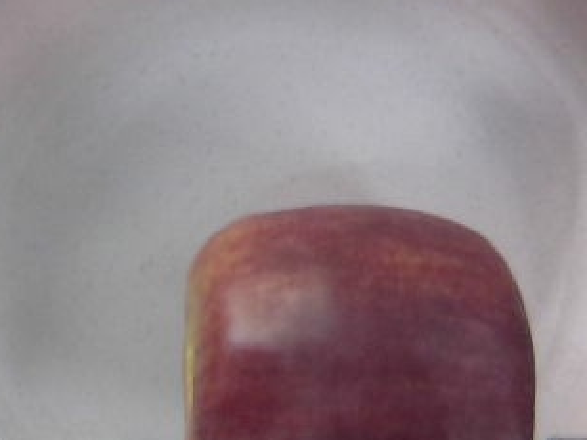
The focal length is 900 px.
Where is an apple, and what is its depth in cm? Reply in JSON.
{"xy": [362, 349], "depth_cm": 15.6}
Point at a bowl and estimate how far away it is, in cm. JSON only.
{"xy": [272, 29], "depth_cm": 20.5}
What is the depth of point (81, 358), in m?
0.232
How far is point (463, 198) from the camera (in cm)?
21.8
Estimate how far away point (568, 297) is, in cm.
22.2
